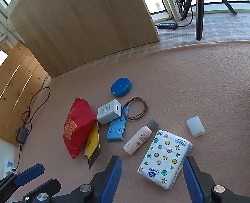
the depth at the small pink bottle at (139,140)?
About 0.241 metres.
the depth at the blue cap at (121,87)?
About 0.341 metres.
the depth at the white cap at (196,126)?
About 0.207 metres.
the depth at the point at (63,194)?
About 0.285 metres.
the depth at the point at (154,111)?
About 0.275 metres.
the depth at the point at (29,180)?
About 0.184 metres.
